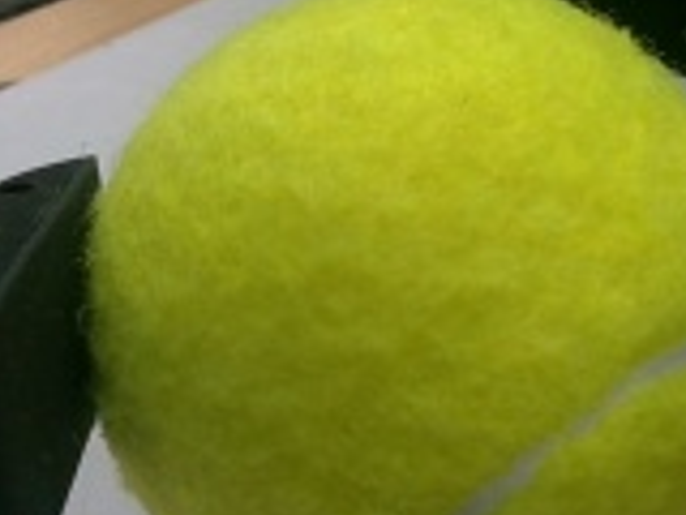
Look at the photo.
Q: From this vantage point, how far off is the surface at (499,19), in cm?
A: 8.8 centimetres.
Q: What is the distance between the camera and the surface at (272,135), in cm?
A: 8.3 centimetres.
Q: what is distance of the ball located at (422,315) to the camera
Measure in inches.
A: 3.0 inches.
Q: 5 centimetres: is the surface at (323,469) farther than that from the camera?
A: Yes.
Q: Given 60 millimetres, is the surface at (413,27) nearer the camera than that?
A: No.
